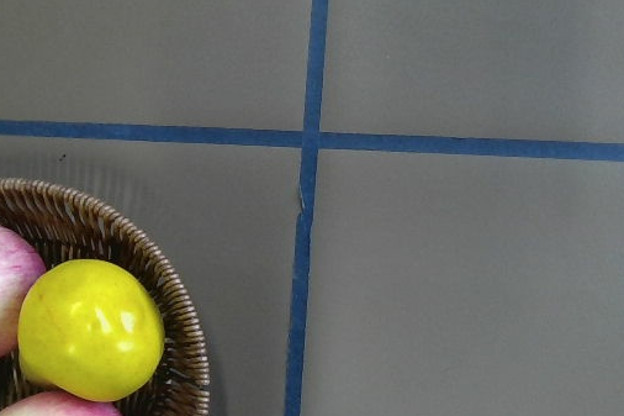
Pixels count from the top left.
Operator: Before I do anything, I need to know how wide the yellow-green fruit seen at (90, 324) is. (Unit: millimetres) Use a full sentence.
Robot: To fit around the yellow-green fruit seen at (90, 324), the fingers should spread 73 mm.
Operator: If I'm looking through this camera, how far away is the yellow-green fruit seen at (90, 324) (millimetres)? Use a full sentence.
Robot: The photo places the yellow-green fruit seen at (90, 324) at a depth of 281 mm.
